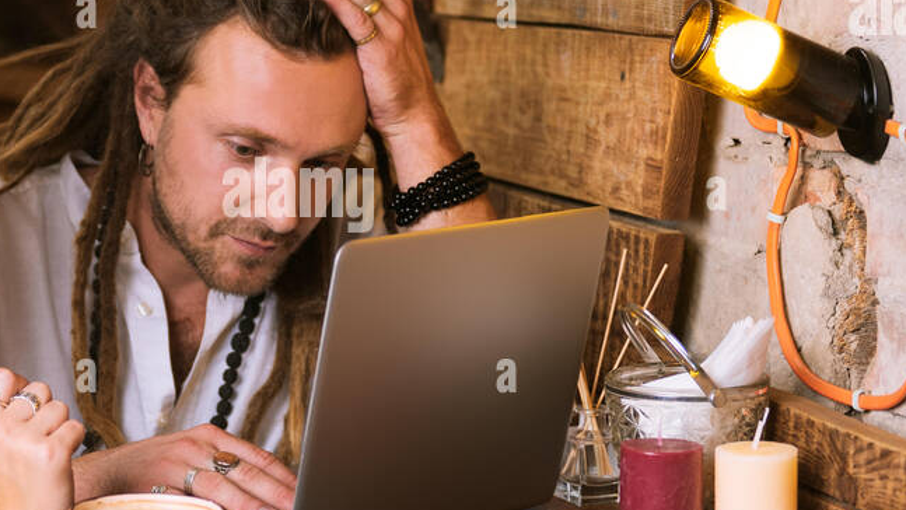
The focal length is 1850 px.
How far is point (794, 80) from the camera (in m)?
1.568
